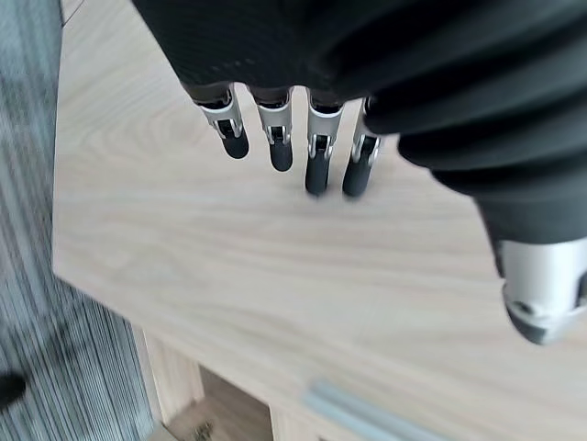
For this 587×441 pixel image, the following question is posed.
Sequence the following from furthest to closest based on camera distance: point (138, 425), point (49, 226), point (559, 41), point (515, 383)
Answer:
point (138, 425) > point (49, 226) > point (515, 383) > point (559, 41)

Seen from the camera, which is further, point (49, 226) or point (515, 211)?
point (49, 226)

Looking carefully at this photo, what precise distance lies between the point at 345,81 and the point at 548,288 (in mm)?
68

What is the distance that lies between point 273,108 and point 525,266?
122mm

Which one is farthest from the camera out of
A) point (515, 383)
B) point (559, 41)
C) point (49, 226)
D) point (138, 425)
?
point (138, 425)

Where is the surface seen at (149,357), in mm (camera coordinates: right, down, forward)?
(-338, 271, 647)

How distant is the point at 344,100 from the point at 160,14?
1.82 inches

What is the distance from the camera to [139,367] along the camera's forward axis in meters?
0.689

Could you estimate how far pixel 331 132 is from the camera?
151 millimetres

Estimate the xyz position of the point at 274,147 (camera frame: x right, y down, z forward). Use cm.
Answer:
(-1.6, -5.6, 17.9)

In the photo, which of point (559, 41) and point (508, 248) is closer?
point (559, 41)

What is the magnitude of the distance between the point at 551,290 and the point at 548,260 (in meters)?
0.012

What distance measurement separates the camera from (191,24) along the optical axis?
2.61 inches

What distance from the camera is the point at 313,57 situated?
0.200 ft

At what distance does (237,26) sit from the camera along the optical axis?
0.208ft

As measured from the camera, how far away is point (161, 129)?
34.4 cm

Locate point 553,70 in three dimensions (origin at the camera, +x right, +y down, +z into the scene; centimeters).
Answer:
(3.4, -2.2, 3.8)

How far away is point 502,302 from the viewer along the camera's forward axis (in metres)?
0.140

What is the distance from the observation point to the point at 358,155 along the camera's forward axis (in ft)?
0.488

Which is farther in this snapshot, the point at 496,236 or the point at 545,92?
the point at 496,236

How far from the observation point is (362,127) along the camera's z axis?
131 millimetres

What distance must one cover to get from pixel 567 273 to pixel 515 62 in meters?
0.051

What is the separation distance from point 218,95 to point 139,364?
2.473ft
